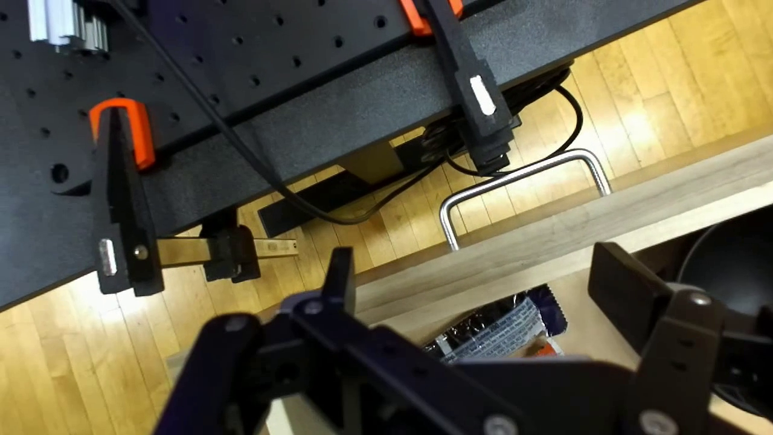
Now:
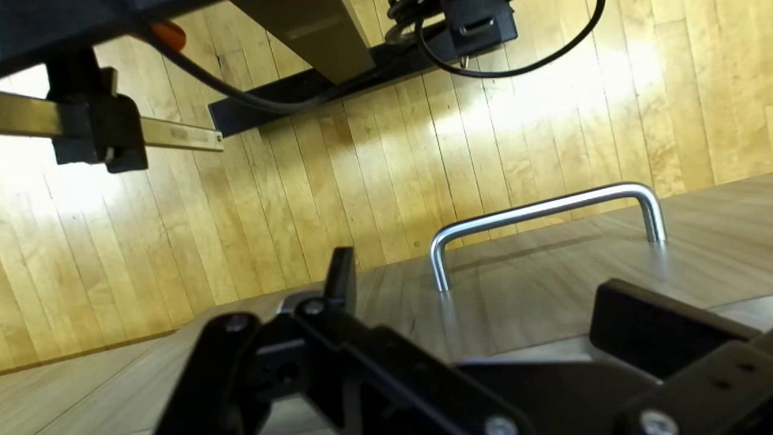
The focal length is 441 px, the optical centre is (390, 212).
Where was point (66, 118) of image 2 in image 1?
[213, 248]
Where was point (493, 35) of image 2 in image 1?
[504, 160]
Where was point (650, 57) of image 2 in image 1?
[644, 127]
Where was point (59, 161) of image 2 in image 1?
[209, 279]
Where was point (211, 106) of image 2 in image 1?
[260, 212]
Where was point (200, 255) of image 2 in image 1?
hidden
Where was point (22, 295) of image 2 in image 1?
[90, 403]
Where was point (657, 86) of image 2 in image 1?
[657, 151]
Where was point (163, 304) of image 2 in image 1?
hidden
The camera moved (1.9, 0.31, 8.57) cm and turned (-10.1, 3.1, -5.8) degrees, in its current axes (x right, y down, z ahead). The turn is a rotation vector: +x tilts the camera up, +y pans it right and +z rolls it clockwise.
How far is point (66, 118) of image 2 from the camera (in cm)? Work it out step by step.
Match in image 1: (213, 248)
Lens distortion: small
Corrected for the turn = (213, 248) rotated by (10.1, -3.1, 5.8) degrees = (185, 150)
Disparity in x = 185 - 66 = 119 px
Pixels from centre = 185 - 390 = -205 px
Depth = (focal length × move right - pixels from centre × move ahead) / disparity = (441 × 1.9 - (-205) × 8.57) / 119 = (837.9 - (-1756.85)) / 119 = 2594.75 / 119 = 21.8 cm
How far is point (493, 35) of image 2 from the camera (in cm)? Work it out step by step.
Match in image 1: (504, 160)
Lens distortion: small
Corrected for the turn = (504, 160) rotated by (10.1, -3.1, 5.8) degrees = (491, 91)
Disparity in y = 91 - 35 = 56 px
Pixels from centre = 91 - 212 = -121 px
Depth = (focal length × move down - pixels from centre × move ahead) / disparity = (441 × 0.31 - (-121) × 8.57) / 56 = (136.71 - (-1036.97)) / 56 = 1173.68 / 56 = 21.0 cm
